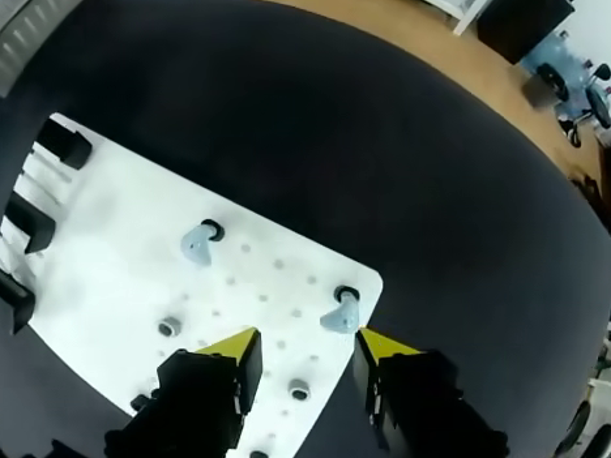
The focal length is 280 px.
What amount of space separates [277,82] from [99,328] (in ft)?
0.67

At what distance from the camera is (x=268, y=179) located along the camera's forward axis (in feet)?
0.53

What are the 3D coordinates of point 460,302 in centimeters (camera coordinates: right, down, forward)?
(10.4, 4.9, 16.1)

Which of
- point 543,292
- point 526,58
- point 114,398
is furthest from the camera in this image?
point 526,58

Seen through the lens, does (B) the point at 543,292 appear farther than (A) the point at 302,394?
Yes

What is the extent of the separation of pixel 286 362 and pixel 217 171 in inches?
4.67

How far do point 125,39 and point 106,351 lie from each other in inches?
10.22

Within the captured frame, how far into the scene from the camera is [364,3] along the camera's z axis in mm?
1119

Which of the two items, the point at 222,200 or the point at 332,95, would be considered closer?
the point at 222,200

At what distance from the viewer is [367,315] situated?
151mm

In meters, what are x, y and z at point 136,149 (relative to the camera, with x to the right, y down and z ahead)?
(-0.115, -0.054, 0.157)

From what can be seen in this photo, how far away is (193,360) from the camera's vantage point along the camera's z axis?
0.258ft

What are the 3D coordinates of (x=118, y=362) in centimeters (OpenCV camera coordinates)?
(-12.1, 8.4, 13.2)

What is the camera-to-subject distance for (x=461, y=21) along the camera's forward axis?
1.06m

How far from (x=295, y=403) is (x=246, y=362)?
84 mm

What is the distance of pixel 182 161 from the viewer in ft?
0.52

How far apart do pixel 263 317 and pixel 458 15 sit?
1.80 m

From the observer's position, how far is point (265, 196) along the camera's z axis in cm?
16.0

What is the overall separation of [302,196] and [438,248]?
9.3cm

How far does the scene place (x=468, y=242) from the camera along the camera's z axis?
16.8 centimetres

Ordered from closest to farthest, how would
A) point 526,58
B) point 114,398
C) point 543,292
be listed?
point 114,398, point 543,292, point 526,58

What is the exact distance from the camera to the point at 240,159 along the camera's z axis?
162 mm

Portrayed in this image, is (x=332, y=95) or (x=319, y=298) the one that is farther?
(x=332, y=95)
